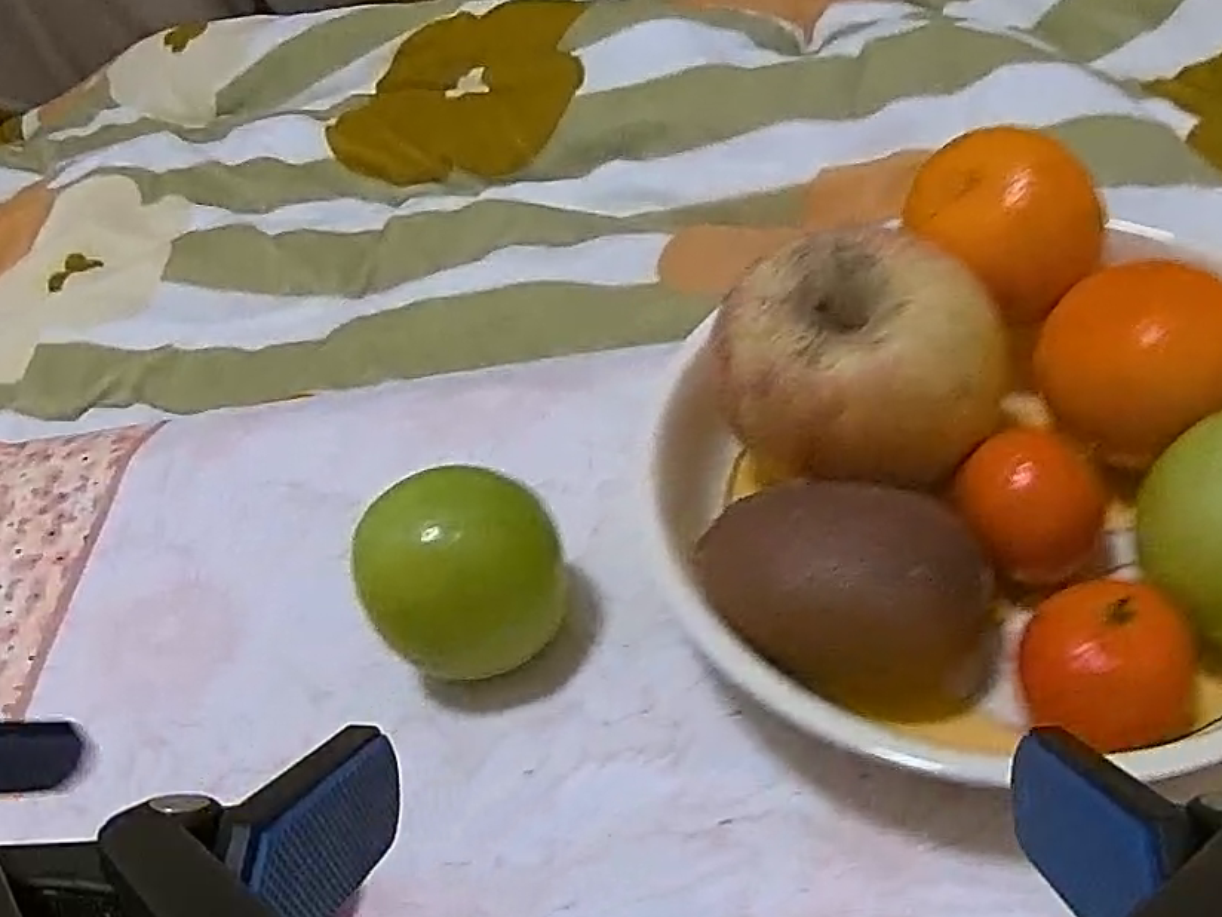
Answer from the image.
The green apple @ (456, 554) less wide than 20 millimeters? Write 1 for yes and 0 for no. 0
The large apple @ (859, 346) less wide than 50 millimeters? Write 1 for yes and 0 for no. 0
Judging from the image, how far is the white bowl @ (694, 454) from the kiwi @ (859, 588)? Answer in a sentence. The straight-line distance between the white bowl @ (694, 454) and the kiwi @ (859, 588) is 76 millimeters.
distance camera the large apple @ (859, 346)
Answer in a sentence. The camera sees the large apple @ (859, 346) at a depth of 247 millimeters.
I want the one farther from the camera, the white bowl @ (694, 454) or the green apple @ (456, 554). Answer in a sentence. As for the white bowl @ (694, 454) and the green apple @ (456, 554), the farther away is the white bowl.
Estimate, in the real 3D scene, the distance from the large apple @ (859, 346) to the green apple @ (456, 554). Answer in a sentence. Taking depth into account, the large apple @ (859, 346) and the green apple @ (456, 554) are 103 millimeters apart.
